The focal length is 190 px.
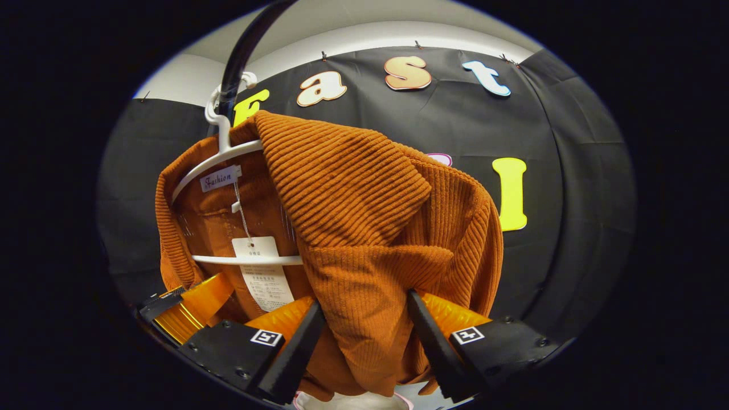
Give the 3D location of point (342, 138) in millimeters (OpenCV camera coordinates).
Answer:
(-12, -41, 84)

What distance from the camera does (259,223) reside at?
0.390 ft

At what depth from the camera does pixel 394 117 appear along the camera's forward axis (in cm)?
56.6

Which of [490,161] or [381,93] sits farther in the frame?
[381,93]

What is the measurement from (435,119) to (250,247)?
67.1 centimetres

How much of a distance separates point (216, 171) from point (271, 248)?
85mm

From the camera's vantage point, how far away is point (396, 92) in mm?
561

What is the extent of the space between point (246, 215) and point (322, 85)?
31.98 inches

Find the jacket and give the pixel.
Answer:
(364, 228)

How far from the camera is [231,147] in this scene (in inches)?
3.77

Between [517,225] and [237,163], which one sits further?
[517,225]

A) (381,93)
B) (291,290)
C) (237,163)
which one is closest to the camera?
(237,163)

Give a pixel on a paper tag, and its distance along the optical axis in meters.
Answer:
(265, 273), 0.129 meters

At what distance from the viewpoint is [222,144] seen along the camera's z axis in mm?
95

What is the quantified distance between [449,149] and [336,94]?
51.5cm

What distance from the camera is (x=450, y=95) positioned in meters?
0.519

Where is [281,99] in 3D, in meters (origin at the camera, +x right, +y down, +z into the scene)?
(-0.409, -0.604, 0.646)

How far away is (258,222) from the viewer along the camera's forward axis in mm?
119

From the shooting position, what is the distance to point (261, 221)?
118mm
